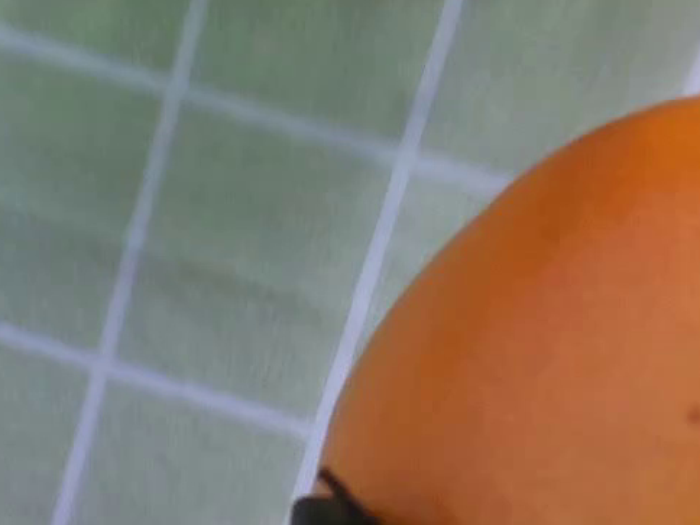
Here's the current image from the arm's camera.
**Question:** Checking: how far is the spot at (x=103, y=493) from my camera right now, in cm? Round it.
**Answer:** Close to 22 cm.

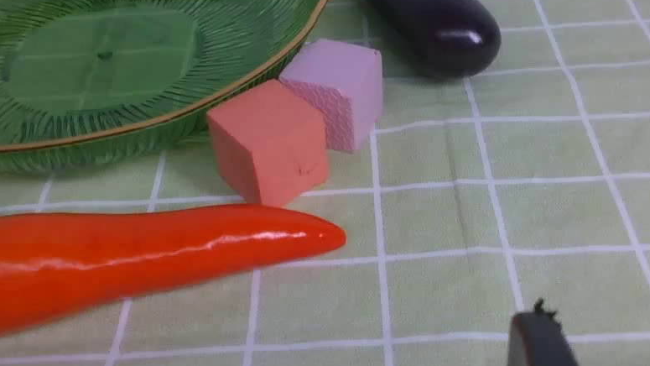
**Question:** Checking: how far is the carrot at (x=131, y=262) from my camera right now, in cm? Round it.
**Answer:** Close to 27 cm.

